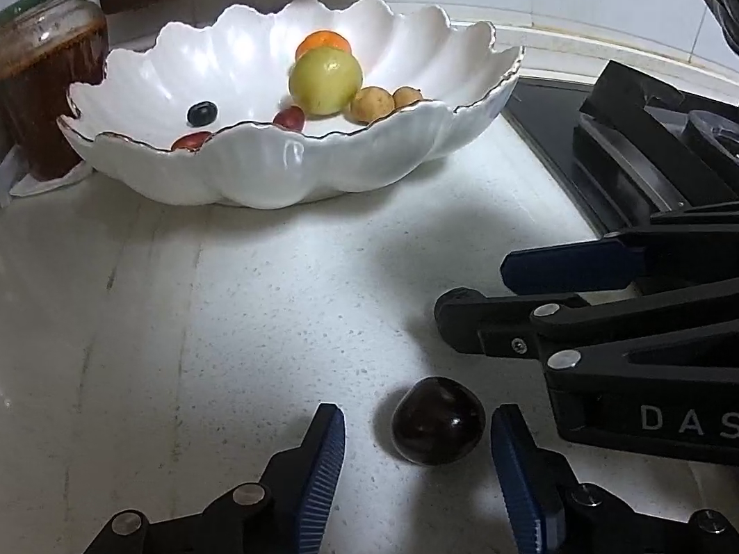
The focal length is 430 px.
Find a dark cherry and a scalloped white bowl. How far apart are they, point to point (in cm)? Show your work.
Dark cherry: pixel (439, 418), depth ≈ 12.4 cm
Scalloped white bowl: pixel (234, 63), depth ≈ 28.9 cm
Difference in the image plane ≈ 28.1 cm
Depth difference = 28.9 - 12.4 = 16.5 cm
Total distance = sqrt(difference in the image plane^2 + depth difference^2) = sqrt(28.1^2 + 16.5^2) = 32.6 cm
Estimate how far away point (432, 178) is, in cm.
23.7
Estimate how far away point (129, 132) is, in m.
0.215
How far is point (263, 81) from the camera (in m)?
0.297
